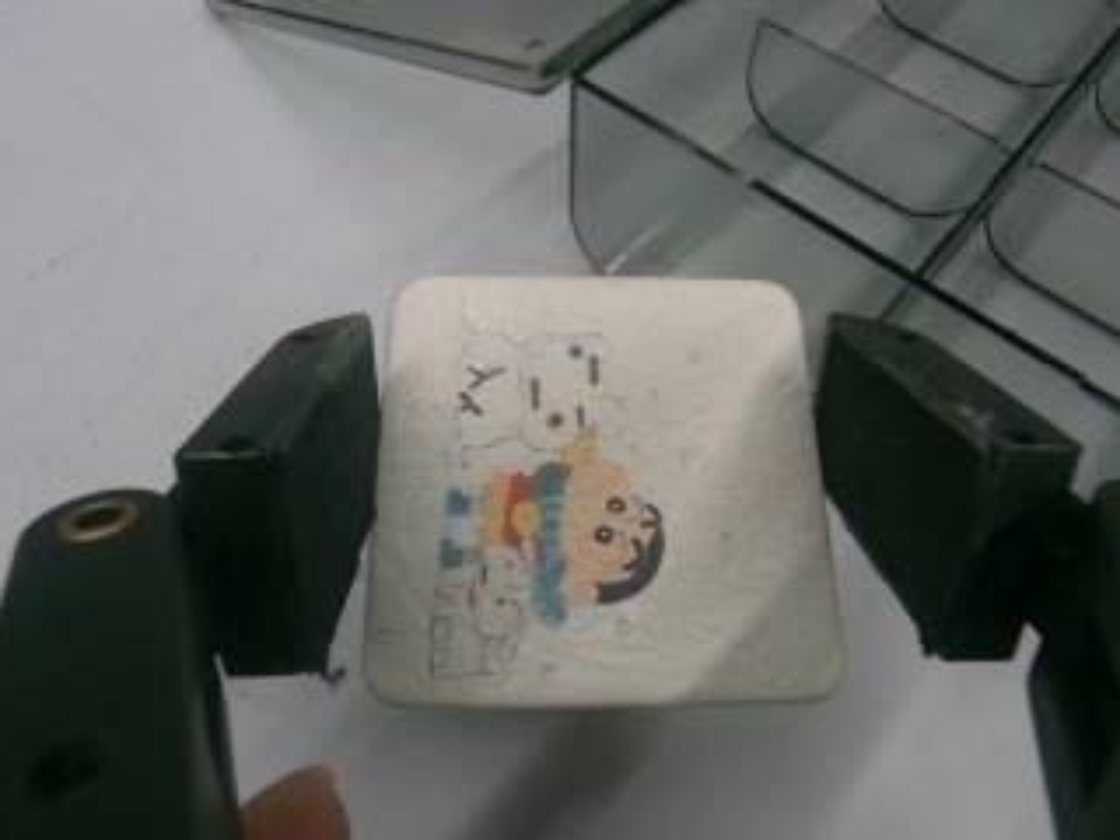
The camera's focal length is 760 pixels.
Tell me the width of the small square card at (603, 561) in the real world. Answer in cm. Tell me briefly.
5.3 centimeters, roughly.
